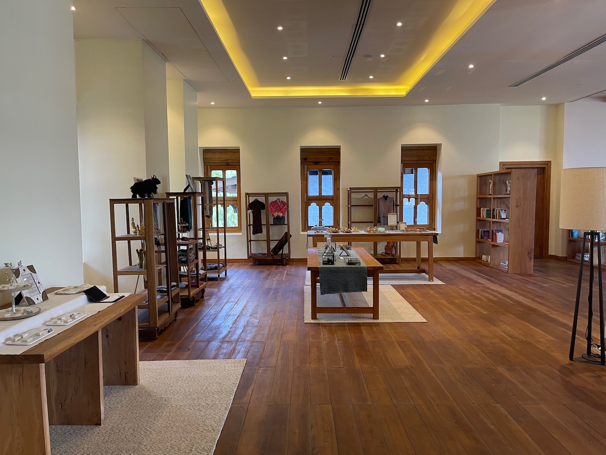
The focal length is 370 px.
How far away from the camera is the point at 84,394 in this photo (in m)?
2.41

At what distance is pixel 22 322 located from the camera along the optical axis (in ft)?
6.57

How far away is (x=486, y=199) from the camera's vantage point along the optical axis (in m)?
8.41

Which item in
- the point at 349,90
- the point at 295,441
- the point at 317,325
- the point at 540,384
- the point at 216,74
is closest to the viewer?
the point at 295,441

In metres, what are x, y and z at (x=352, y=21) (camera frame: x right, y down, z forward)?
(0.65, -2.67, 4.86)

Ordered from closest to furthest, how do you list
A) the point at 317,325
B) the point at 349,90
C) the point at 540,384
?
the point at 540,384 < the point at 317,325 < the point at 349,90

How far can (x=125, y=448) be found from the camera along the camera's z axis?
2156mm

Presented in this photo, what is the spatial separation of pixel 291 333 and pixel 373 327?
0.94 metres

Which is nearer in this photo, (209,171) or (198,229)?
(198,229)

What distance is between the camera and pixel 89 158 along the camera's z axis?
4.84 meters

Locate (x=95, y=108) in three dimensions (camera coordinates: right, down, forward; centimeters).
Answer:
(-266, -152, 479)

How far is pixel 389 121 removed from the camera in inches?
341

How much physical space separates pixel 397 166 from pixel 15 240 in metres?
7.66

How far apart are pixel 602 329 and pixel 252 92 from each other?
283 inches

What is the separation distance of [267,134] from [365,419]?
23.7 ft

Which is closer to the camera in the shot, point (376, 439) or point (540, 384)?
point (376, 439)

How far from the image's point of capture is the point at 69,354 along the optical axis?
2.43 metres

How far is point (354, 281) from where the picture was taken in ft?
14.7

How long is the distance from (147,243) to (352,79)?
17.9 ft

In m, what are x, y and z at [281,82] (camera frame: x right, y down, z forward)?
(-0.44, -2.95, 7.60)

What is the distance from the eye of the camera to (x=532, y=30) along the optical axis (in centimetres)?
470

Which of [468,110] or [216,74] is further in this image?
[468,110]

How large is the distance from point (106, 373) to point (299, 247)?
6182 mm
